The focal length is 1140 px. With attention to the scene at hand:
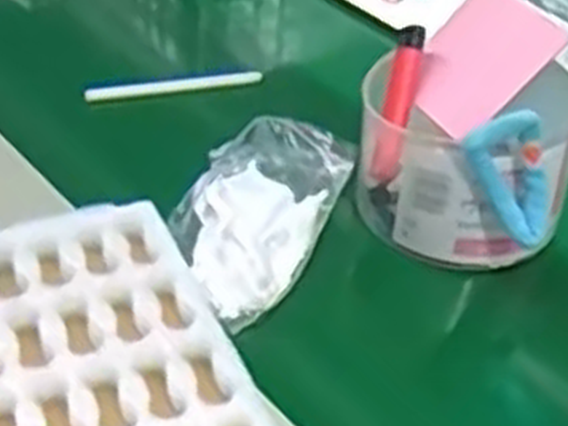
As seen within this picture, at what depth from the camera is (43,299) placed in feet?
1.65

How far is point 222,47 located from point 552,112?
346 mm

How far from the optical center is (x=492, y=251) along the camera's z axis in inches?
22.58

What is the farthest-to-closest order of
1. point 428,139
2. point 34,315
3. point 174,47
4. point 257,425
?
point 174,47
point 428,139
point 34,315
point 257,425

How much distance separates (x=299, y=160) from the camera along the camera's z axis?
590 mm

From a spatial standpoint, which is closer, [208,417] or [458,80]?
[208,417]

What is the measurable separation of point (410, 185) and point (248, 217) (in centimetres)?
8.1

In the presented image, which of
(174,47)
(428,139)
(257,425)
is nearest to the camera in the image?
(257,425)

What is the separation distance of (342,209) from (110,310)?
15.3 centimetres

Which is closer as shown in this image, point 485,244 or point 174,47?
point 485,244

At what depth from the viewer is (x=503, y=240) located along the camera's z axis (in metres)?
0.57

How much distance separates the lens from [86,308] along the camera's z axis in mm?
501

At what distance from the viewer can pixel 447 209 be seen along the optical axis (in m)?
0.55

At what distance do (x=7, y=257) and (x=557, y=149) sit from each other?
0.861ft

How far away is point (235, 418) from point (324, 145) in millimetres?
180

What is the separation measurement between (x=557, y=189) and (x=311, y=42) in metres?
0.39

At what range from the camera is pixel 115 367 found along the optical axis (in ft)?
1.54

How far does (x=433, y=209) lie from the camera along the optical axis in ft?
1.82

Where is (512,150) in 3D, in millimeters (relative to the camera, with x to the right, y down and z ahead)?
(108, -29, 531)

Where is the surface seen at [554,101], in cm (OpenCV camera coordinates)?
(13.1, -5.4, 54.3)

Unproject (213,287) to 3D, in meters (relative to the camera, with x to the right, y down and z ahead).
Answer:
(-0.033, 0.035, 0.533)

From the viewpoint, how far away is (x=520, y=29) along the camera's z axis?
550 millimetres

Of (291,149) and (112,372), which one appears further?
(291,149)
